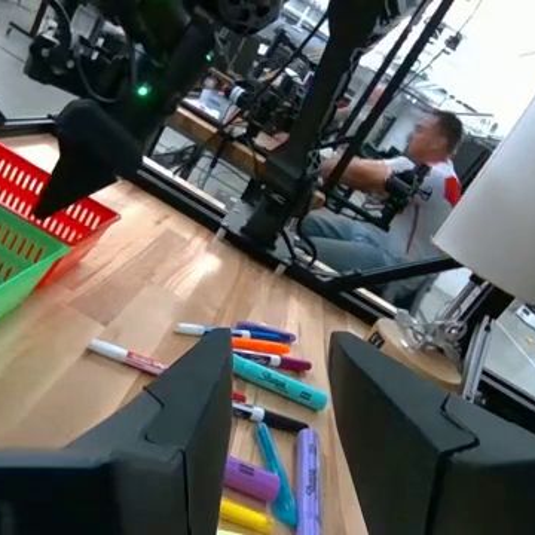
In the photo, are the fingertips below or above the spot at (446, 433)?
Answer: above
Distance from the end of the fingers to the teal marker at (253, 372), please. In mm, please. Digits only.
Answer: 346
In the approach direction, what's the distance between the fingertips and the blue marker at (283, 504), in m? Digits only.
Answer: 0.157
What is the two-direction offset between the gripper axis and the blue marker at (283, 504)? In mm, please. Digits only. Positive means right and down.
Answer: 15, 207
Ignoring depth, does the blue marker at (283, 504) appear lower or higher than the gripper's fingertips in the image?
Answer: lower
